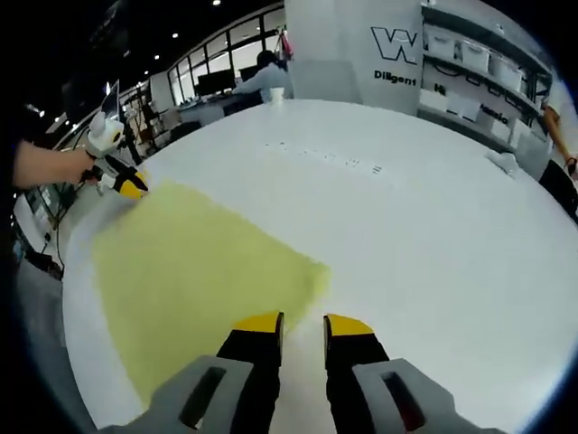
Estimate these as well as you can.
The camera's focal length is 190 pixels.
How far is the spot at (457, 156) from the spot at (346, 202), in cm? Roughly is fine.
approx. 38 cm

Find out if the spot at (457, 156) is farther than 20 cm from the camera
yep

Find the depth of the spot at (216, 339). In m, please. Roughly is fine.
approx. 0.12 m

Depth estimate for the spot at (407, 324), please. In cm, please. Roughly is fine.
approx. 12 cm

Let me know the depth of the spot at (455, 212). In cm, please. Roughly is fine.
approx. 20 cm

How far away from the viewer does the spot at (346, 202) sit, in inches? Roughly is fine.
approx. 9 in

